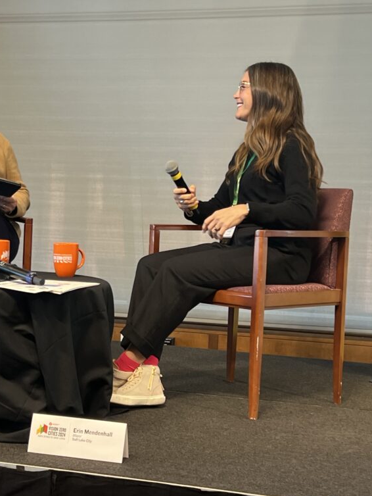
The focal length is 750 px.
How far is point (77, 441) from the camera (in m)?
1.792
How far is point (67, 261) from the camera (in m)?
2.203
